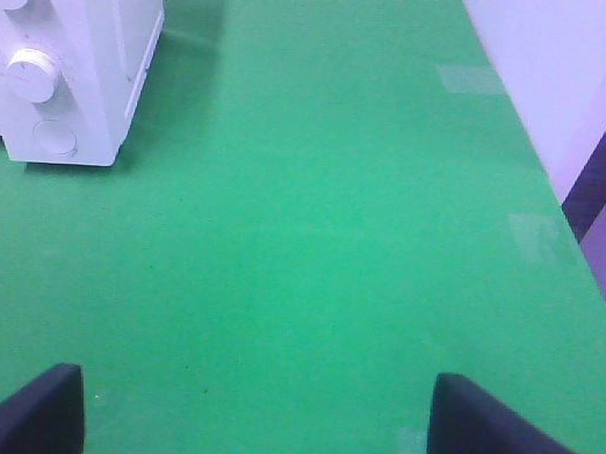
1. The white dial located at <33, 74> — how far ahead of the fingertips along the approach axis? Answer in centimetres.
roughly 35.3 cm
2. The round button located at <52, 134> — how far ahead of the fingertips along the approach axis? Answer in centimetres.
roughly 39.5 cm
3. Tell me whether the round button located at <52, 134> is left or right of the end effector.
left
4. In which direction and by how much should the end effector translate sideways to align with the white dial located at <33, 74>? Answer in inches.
left 6.4 in
